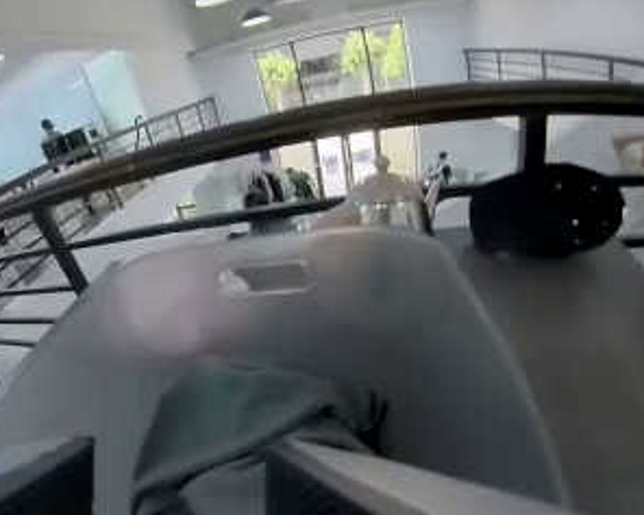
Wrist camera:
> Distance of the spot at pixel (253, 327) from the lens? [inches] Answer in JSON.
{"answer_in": 11.3}
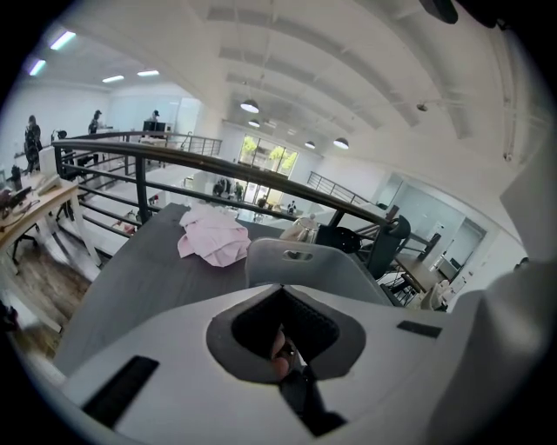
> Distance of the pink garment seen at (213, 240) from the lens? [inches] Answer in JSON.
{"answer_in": 15.4}
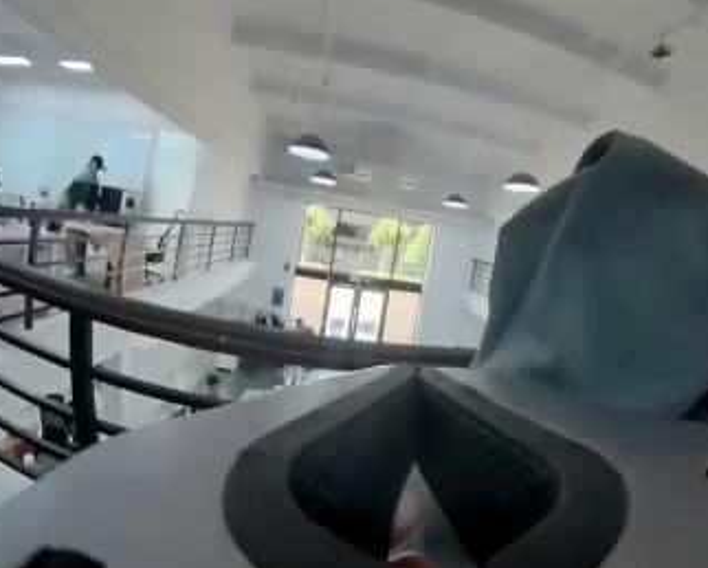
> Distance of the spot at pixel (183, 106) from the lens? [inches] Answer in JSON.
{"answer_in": 130.8}
